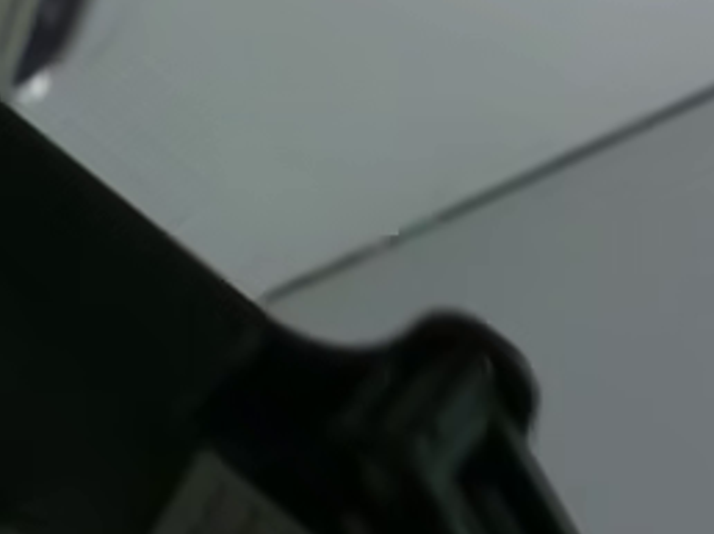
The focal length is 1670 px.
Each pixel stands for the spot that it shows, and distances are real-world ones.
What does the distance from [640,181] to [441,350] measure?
0.677 metres

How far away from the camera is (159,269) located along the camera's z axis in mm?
223

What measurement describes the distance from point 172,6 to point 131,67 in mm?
34

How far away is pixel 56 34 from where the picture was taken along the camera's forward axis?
1.108ft

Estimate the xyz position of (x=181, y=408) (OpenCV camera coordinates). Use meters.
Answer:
(-0.023, 0.018, 0.214)

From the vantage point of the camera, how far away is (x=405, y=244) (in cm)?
85.4

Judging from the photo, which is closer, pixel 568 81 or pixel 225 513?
pixel 225 513

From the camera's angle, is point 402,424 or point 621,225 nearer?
point 402,424

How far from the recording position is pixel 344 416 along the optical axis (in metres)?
0.205

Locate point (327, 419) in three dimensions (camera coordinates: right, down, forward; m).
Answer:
(-0.004, 0.019, 0.207)

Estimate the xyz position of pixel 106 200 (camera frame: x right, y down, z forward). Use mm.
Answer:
(-35, -9, 229)

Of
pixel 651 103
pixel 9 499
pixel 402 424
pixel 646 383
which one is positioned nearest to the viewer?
pixel 402 424

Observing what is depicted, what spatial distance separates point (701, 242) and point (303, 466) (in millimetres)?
643

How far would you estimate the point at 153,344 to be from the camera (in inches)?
8.56

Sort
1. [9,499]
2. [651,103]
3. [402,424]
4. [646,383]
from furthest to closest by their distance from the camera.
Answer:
[651,103] → [646,383] → [9,499] → [402,424]

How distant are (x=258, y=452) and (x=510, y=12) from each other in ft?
2.150

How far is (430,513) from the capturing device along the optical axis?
0.642 ft

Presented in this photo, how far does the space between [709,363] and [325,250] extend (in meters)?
0.196

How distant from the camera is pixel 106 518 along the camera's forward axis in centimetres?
22.8

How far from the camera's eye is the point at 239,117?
79.0cm

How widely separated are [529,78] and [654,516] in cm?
26.2

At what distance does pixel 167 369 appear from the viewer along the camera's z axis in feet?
0.709

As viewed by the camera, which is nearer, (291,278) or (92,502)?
(92,502)
